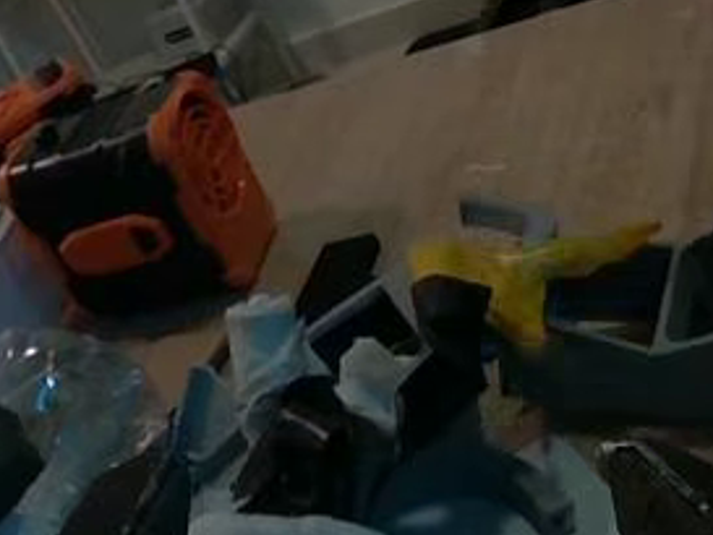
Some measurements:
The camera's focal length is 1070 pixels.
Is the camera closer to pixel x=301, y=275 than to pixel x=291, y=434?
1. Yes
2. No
2
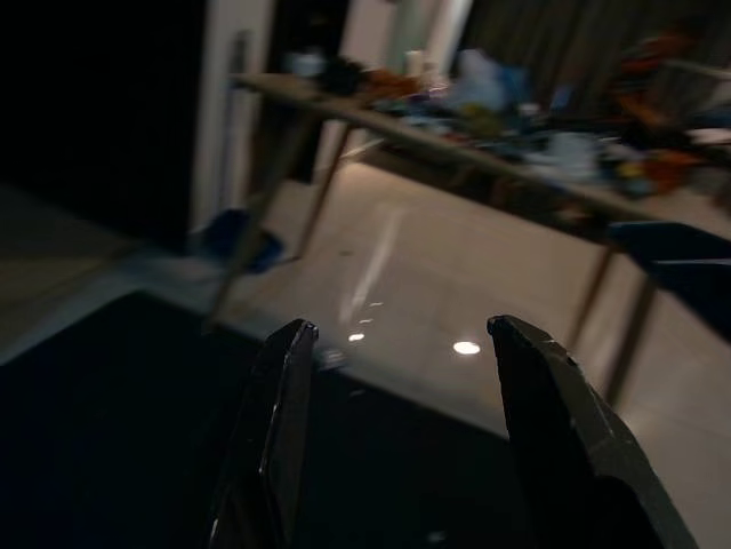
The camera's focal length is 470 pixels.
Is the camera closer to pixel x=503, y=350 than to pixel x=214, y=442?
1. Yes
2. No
2
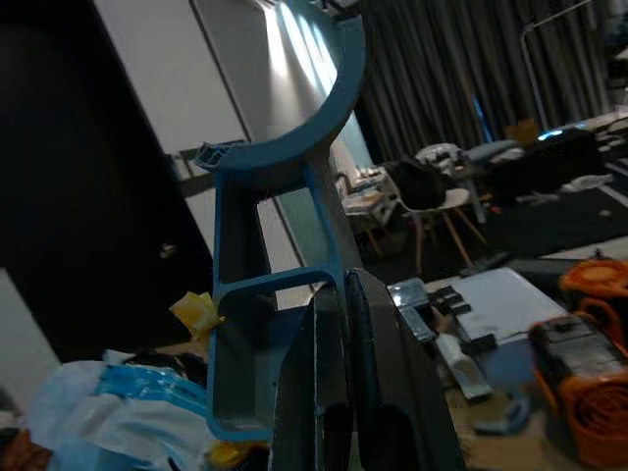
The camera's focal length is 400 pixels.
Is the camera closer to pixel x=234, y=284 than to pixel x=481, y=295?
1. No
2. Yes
2
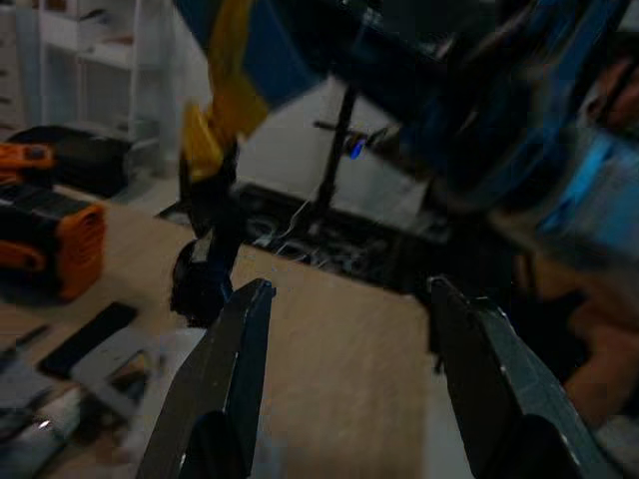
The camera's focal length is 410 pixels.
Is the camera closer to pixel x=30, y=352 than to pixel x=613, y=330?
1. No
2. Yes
2
